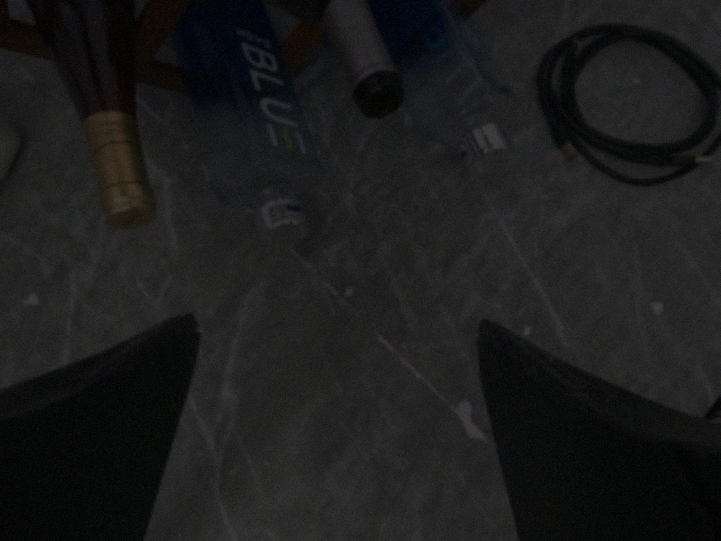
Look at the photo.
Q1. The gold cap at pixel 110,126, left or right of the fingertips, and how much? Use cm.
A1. 13.5 centimeters to the left

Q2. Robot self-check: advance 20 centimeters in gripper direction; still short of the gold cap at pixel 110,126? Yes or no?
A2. no

